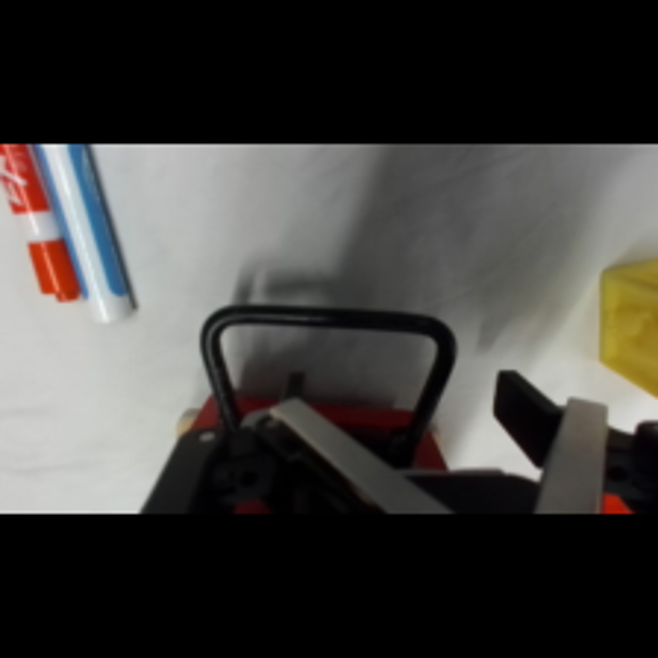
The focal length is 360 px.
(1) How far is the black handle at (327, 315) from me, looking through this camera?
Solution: 13.5 centimetres
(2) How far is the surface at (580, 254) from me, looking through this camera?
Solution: 18.1 centimetres
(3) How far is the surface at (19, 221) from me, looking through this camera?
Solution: 15.6 centimetres
